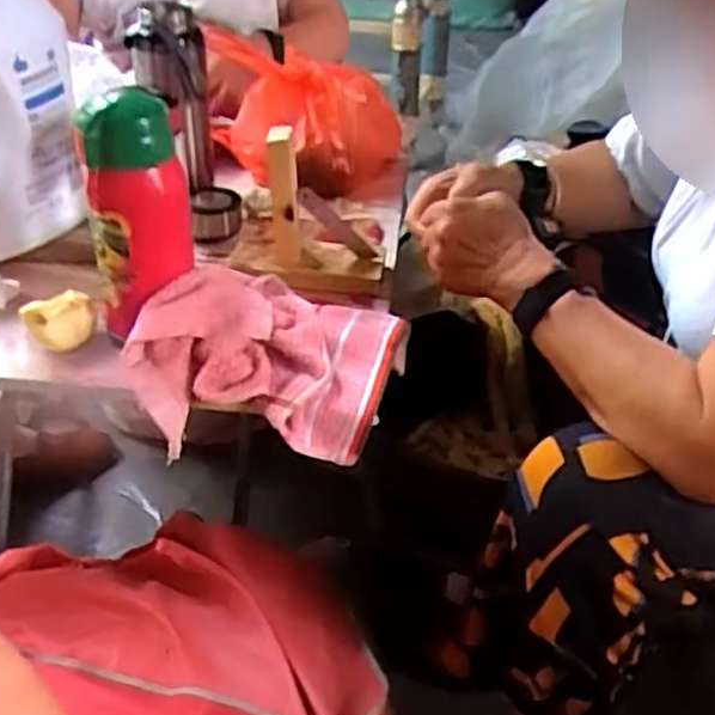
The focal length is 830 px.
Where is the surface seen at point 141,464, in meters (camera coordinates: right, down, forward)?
(-0.343, 0.170, 1.296)

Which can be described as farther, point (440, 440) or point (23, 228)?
point (440, 440)

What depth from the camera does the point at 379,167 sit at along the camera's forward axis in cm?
108.0

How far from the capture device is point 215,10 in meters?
1.267

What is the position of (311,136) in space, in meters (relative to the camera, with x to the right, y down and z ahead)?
(-0.053, -0.249, 0.965)

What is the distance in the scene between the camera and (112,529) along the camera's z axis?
1193 millimetres

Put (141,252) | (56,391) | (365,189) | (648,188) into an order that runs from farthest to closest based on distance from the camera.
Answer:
1. (56,391)
2. (365,189)
3. (648,188)
4. (141,252)

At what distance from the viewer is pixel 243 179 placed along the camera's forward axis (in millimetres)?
985

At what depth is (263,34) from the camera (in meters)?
1.239

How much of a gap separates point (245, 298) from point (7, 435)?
671 mm

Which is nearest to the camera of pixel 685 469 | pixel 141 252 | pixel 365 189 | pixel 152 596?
pixel 685 469

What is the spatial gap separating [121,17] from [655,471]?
1008 millimetres

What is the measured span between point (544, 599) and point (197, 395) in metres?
0.330

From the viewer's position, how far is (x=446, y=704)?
37.74 inches

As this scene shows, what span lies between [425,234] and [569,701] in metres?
0.433

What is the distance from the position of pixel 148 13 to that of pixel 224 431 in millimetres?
629

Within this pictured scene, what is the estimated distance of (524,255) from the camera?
71.4 centimetres

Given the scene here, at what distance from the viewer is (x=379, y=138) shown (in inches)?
40.22

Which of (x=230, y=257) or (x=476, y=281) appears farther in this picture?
(x=230, y=257)

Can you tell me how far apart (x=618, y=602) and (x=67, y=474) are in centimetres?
86.9

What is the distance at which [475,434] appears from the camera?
1.021 meters

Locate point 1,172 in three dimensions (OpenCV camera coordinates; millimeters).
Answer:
(-336, -174, 785)

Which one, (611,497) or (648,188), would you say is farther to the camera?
(648,188)
